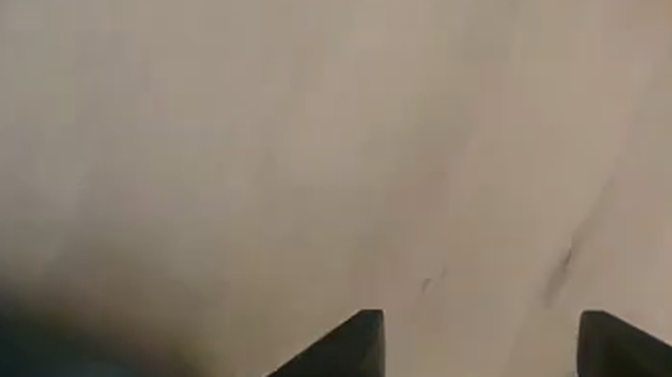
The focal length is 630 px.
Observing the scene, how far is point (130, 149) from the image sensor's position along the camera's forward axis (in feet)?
0.671

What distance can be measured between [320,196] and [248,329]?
0.048 meters

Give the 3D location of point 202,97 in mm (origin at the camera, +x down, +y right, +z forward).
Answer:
(-28, -40, 203)

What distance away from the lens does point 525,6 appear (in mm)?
196

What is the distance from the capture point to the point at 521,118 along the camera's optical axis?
19.5 cm

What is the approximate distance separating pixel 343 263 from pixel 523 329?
0.203 ft

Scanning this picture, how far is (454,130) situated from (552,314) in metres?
0.067

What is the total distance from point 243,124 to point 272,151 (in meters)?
0.012

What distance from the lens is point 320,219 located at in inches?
7.87

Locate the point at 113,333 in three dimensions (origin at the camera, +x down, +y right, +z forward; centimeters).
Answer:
(4.6, -6.9, 20.4)

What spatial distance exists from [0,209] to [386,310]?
12.3 cm

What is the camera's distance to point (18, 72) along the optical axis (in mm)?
207

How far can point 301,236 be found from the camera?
0.657 ft

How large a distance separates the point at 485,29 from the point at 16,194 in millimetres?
154

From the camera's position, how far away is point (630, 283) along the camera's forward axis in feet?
0.629

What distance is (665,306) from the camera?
19.1cm

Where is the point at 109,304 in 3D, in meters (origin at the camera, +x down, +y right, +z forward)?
(0.037, -0.070, 0.204)

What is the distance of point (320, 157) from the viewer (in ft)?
0.656
